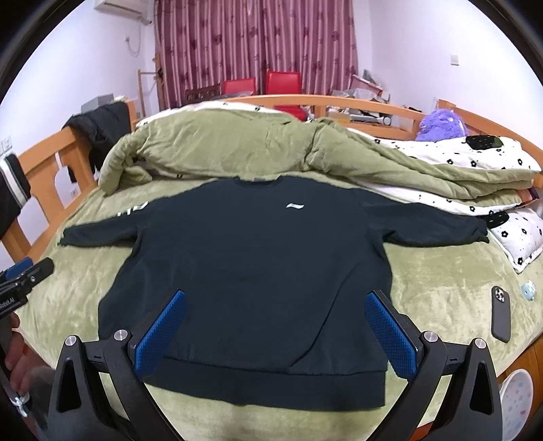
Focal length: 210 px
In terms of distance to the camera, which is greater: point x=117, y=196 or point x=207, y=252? point x=117, y=196
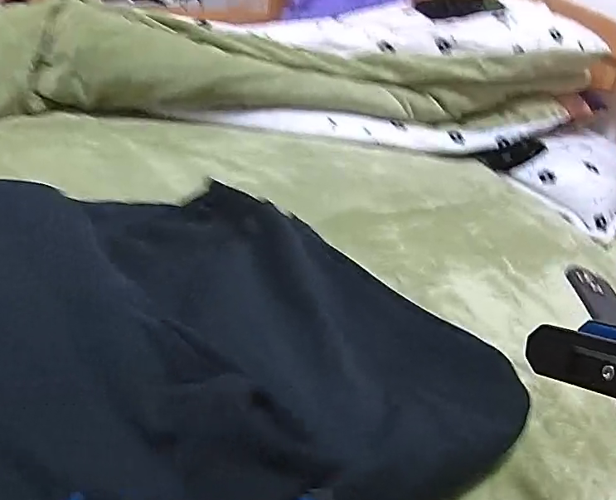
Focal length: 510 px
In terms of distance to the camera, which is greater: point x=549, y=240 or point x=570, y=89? point x=570, y=89
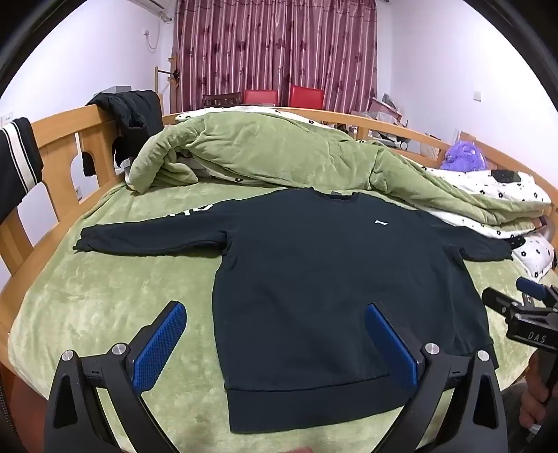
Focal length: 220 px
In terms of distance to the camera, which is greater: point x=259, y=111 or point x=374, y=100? point x=374, y=100
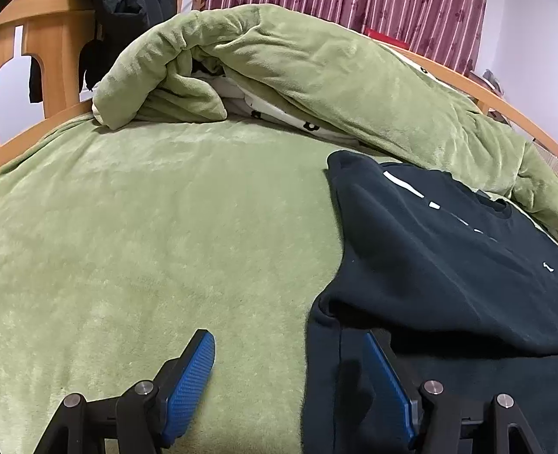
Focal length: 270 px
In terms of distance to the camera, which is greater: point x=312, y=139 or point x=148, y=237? point x=312, y=139
